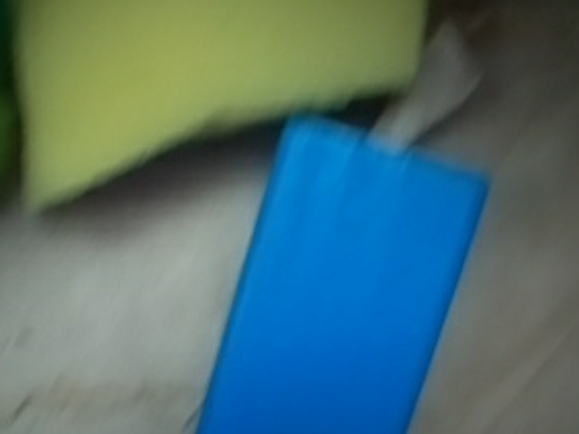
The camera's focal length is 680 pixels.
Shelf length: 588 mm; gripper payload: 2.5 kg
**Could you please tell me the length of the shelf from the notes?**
The shelf is 588 mm long.

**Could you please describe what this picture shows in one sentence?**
It is a blurry close-up of a blue rectangular object with a pale strip at its top end, lying on a greyish surface near a yellow-green item.

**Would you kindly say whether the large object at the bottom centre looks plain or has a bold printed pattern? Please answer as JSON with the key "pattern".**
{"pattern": "plain"}

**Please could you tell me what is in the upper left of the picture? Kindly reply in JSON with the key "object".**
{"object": "a flat, sheet-like item with a pointed lower corner, possibly paper or cloth"}

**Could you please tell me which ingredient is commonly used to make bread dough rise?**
Yeast

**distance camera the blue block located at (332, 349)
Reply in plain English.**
The camera's distance to the blue block located at (332, 349) comes out to 9.6 centimetres.

